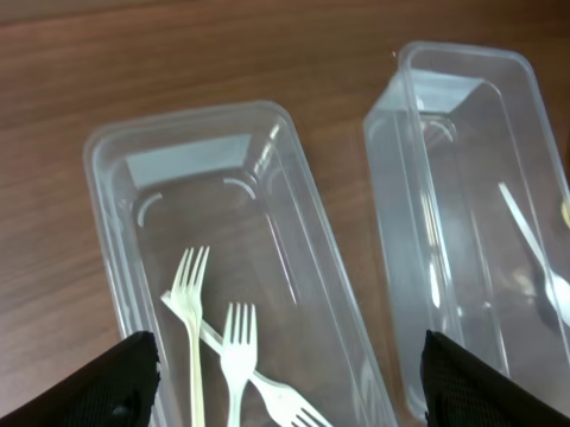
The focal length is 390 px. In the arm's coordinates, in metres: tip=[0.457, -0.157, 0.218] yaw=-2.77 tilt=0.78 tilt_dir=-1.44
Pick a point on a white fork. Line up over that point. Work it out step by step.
White fork: pixel (239, 344)
Spot straight below the gripper: (222, 337)
Offset right in the picture ≈ 0.013 m
Offset up in the picture ≈ -0.005 m
Picture right, in the arm's axes = (cos(yaw), sin(yaw)) = (cos(-2.77), sin(-2.77)) = (-0.932, -0.363)
Picture up, in the arm's axes = (-sin(yaw), cos(yaw)) = (0.363, -0.932)
Move = offset right × picture right + offset up × picture up = 0.013 × (-0.932, -0.363) + (-0.005) × (0.363, -0.932) = (-0.014, 0.000) m
Target = tip + move = (0.457, -0.157) + (-0.014, 0.000) = (0.443, -0.157) m
Length of the move = √((-0.014)² + 0.000²) = 0.014 m
Lined up before the move (within 0.02 m)? 0.014 < 0.02, so yes
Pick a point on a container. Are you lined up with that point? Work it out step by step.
Container: pixel (458, 134)
Spot straight below the gripper: (222, 337)
Offset right in the picture ≈ 0.238 m
Offset up in the picture ≈ 0.212 m
Picture right, in the arm's axes = (cos(yaw), sin(yaw)) = (cos(-2.77), sin(-2.77)) = (-0.932, -0.363)
Picture up, in the arm's axes = (-sin(yaw), cos(yaw)) = (0.363, -0.932)
Move = offset right × picture right + offset up × picture up = 0.238 × (-0.932, -0.363) + 0.212 × (0.363, -0.932) = (-0.145, -0.284) m
Target = tip + move = (0.457, -0.157) + (-0.145, -0.284) = (0.312, -0.441) m
Length of the move = √((-0.145)² + (-0.284)²) = 0.319 m
Lined up (within 0.02 m)? 0.319 ≥ 0.02, so no
